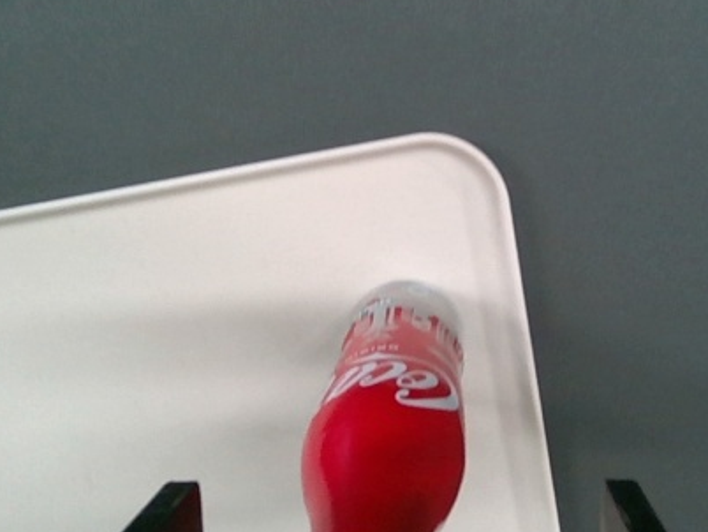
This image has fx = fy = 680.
The depth at the surface at (30, 391) is 339 mm.
Measured in 3D, the distance from the surface at (444, 143) to the surface at (215, 41) is 103 mm.
Looking through the camera, the surface at (215, 41) is about 286 mm away.
Seen from the camera, the surface at (243, 125) lies at a depth of 294 mm.
The distance from the surface at (30, 391) to the surface at (27, 185) is 98 mm.
From where the picture was taken, the surface at (217, 189) is about 302 mm away.
